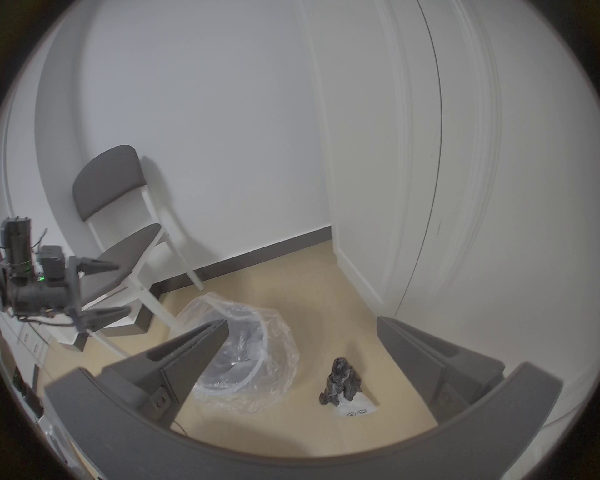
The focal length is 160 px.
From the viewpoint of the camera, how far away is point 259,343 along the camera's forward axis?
0.300 meters

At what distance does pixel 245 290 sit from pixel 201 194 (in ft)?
1.608

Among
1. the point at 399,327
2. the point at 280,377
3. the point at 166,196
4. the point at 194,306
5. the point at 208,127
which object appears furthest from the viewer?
the point at 166,196

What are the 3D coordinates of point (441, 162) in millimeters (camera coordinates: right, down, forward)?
(181, -100, 153)

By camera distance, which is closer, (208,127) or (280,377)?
(280,377)

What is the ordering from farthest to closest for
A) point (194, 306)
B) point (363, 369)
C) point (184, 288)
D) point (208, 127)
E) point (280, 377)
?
point (184, 288) > point (208, 127) > point (363, 369) > point (194, 306) > point (280, 377)

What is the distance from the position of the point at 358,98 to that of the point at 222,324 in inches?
15.56

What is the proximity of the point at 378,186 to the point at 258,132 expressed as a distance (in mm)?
537

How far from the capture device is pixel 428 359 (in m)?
0.044

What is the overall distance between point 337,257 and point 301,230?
27.1cm

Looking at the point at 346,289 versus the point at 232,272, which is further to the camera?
the point at 232,272

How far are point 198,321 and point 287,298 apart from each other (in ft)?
1.298

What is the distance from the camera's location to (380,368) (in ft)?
1.234

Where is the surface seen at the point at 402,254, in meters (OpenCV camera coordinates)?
(0.205, 0.028, 0.291)

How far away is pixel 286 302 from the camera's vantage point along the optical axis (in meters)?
0.653

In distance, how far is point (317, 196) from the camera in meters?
0.794

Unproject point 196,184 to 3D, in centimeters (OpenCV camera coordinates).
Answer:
(-44.4, -23.9, 59.8)

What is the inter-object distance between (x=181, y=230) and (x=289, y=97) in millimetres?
767

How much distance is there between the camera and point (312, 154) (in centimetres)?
67.9

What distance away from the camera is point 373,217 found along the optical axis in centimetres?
35.3

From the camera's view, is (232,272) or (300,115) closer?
(300,115)

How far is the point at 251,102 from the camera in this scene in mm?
499

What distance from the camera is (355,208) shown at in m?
0.425
